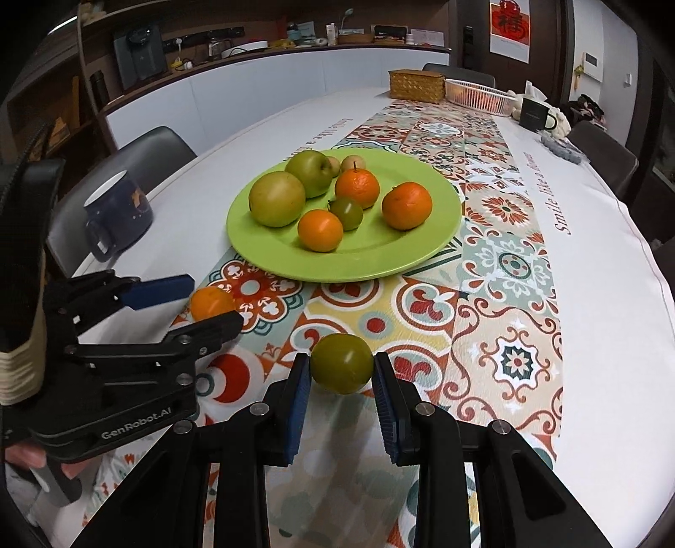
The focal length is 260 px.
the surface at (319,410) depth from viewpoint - 13.3cm
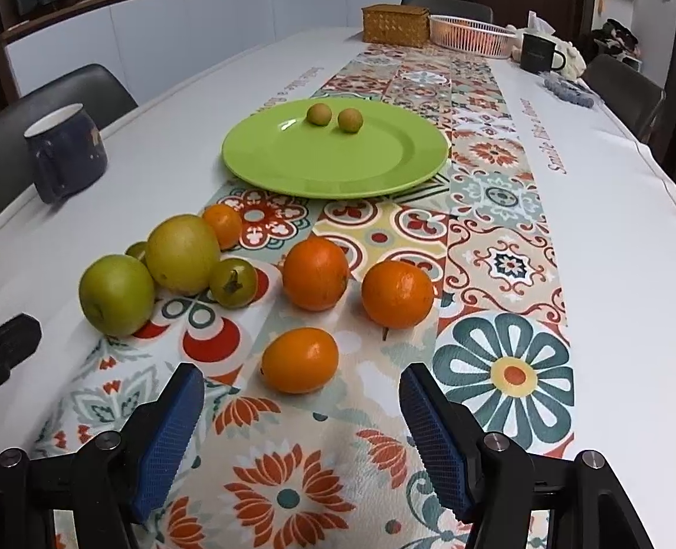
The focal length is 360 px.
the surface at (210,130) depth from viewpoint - 40.6cm
